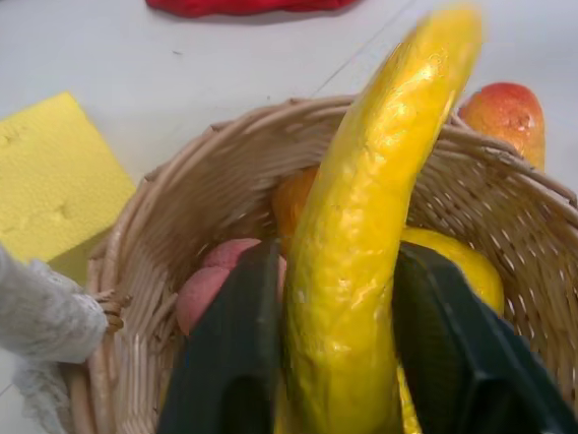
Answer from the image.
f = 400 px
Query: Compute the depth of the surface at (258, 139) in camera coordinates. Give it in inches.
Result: 7.1 in
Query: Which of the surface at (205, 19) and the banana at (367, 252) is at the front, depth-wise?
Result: The banana at (367, 252)
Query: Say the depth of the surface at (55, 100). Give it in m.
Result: 0.252 m
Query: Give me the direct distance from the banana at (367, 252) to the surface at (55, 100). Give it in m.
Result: 0.251 m
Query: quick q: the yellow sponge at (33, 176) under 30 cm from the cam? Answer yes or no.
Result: Yes
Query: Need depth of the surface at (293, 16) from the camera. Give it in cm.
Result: 36.7 cm
